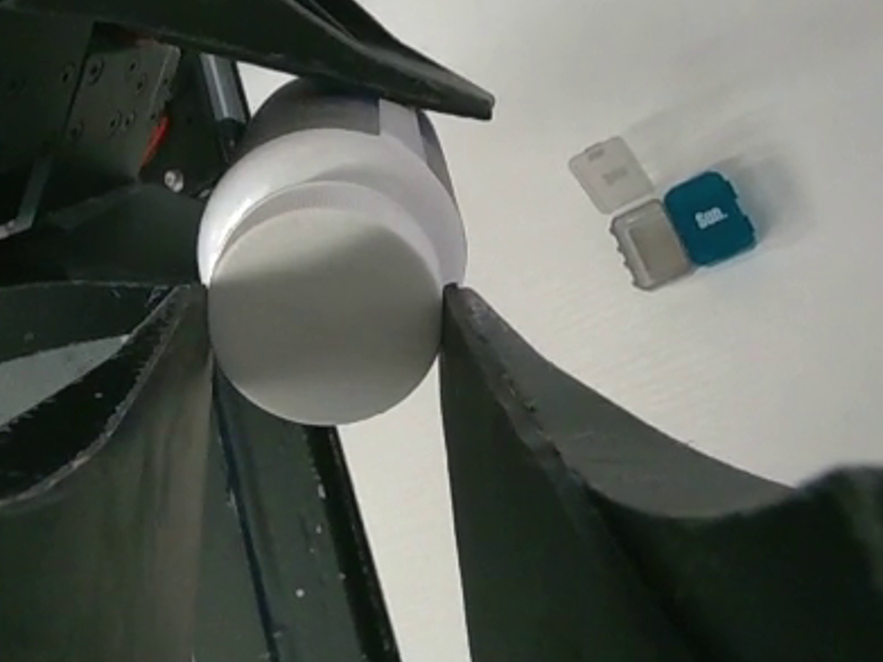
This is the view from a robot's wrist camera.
Measure how far the white bottle at (330, 245) is from the gripper's fingertips. In centimetres, please.
1.5

